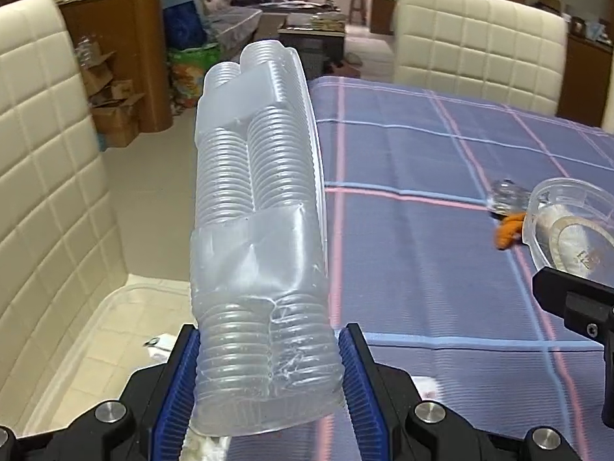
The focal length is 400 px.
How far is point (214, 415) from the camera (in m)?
0.110
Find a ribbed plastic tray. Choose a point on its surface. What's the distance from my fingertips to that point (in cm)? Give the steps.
Where the fingertips would meet: pixel (269, 347), depth ~ 13.1 cm
Ribbed plastic tray: pixel (259, 215), depth ~ 13.7 cm
Ahead = object depth - fingertip depth = 13.7 - 13.1 = 0.6 cm
Right of the fingertips ~ -0.3 cm
Down from the fingertips ~ -4.4 cm
Total distance = sqrt(ahead**2 + right**2 + down**2) = sqrt(0.6**2 + (-0.3)**2 + (-4.4)**2) = 4.5 cm
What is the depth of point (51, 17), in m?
0.398
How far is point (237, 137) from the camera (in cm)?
15.9
